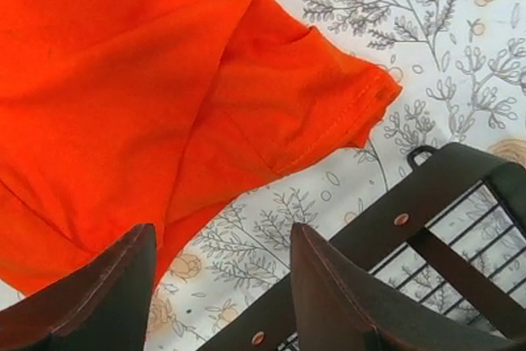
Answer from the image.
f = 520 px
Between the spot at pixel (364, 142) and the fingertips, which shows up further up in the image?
The spot at pixel (364, 142).
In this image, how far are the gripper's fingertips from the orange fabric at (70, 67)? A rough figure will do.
158 millimetres.
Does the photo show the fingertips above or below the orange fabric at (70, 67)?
Below.
